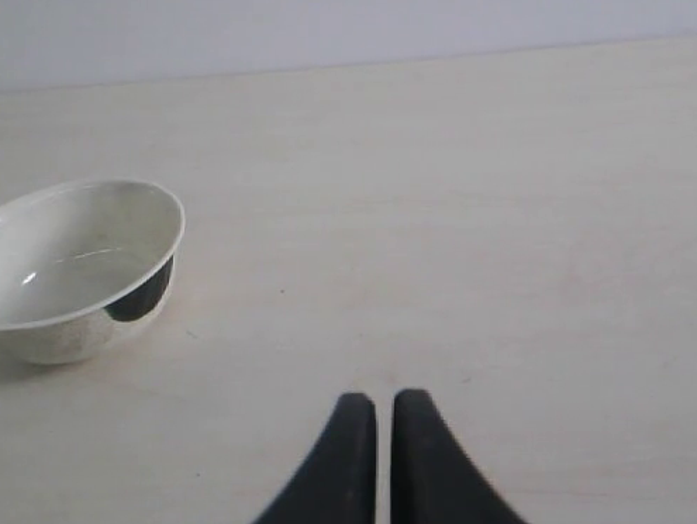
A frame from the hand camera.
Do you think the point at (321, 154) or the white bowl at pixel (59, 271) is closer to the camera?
the white bowl at pixel (59, 271)

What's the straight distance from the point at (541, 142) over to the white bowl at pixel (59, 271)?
13.6 inches

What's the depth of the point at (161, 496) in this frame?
12.2 inches

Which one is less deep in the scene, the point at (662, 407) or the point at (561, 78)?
the point at (662, 407)

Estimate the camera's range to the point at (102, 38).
25.5 inches

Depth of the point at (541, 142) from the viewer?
20.5 inches

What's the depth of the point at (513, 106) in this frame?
22.6 inches

